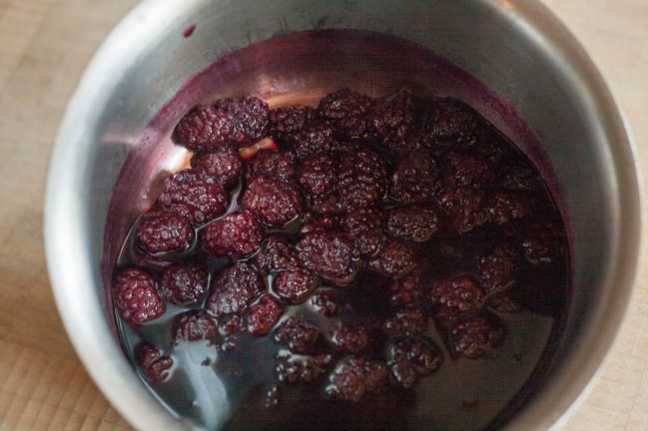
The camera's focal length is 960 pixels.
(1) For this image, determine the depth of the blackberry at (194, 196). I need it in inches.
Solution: 12.7in
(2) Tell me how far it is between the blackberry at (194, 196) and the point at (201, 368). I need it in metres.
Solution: 0.059m
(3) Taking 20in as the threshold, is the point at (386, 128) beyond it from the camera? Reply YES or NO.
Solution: NO
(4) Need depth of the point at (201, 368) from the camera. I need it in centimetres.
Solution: 30.0cm
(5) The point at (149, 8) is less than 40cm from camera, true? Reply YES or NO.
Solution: YES
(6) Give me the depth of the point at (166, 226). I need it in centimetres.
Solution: 31.2cm
